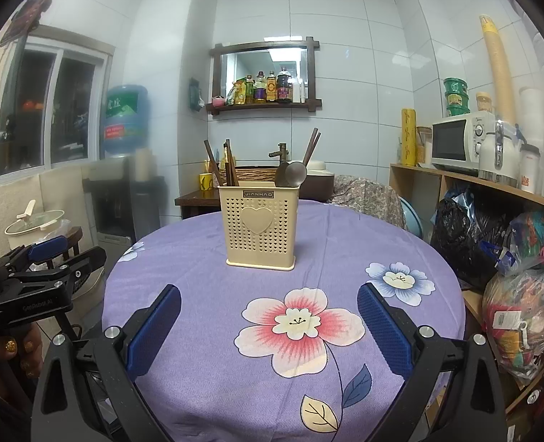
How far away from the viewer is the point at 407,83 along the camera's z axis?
112.8 cm

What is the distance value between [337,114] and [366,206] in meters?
0.708

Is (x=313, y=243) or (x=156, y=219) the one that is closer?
(x=313, y=243)

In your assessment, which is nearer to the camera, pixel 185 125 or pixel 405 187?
pixel 185 125

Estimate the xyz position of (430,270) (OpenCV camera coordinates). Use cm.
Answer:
(32.9, 10.2, 36.4)

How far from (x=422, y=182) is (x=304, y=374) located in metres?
1.434

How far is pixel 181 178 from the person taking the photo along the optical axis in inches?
46.16

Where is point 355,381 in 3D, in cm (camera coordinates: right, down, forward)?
(8.7, 16.4, 17.0)

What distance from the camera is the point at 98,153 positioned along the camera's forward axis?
0.991 metres

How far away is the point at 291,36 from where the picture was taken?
1156mm

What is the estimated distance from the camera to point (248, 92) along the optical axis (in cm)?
125.2

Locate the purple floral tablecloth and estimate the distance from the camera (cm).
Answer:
(204, 350), 21.6 cm

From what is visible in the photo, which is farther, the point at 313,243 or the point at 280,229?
the point at 313,243

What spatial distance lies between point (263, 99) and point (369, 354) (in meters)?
1.409

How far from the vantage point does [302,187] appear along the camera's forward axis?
3.219 ft

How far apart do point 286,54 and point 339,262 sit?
57.43 inches

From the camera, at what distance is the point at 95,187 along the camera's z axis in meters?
0.913

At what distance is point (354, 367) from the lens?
190 millimetres
